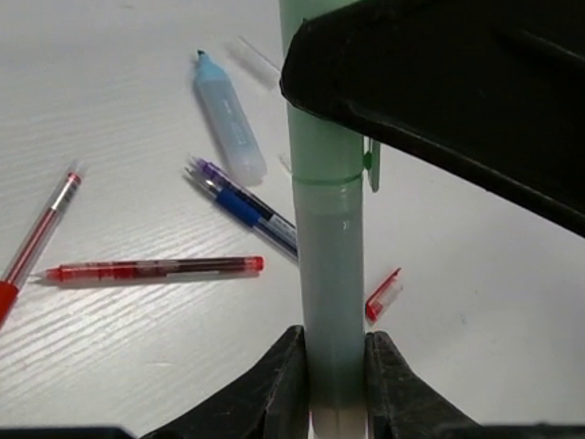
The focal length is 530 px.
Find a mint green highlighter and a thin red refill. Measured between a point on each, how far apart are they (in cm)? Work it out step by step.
Mint green highlighter: pixel (327, 205), depth ≈ 10.3 cm
Thin red refill: pixel (152, 271), depth ≈ 28.8 cm
Gap in the image plane ≈ 10.7 cm
Depth gap = 28.8 − 10.3 = 18.5 cm
Total distance = √(gap in the image plane² + depth gap²) = √(10.7² + 18.5²) = 21.4 cm
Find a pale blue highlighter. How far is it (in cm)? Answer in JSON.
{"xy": [228, 117], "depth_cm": 35.0}
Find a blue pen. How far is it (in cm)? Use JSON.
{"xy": [244, 205], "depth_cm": 33.3}
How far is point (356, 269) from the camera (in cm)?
11.3
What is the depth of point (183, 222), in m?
0.315
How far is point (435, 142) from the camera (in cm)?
8.8
